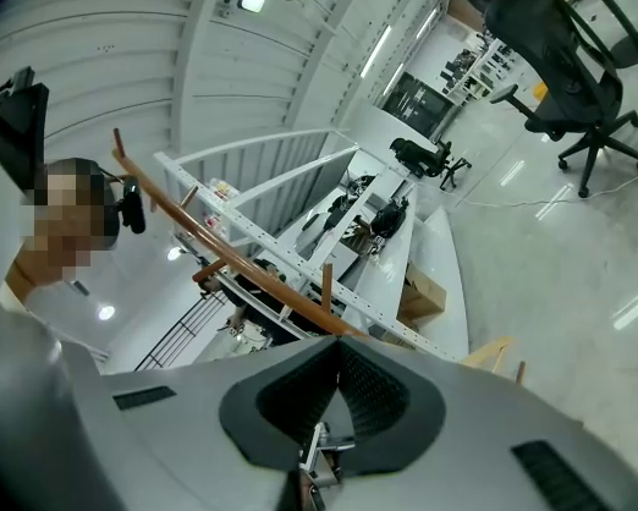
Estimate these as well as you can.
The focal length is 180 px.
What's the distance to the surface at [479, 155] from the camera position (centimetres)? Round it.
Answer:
183 cm
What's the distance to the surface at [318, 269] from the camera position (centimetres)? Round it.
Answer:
70 cm
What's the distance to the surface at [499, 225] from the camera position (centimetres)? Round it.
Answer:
106 cm
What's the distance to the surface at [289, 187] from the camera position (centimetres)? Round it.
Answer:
119 cm
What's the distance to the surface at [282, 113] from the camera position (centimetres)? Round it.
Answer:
248 cm
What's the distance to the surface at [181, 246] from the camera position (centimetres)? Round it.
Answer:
113 cm
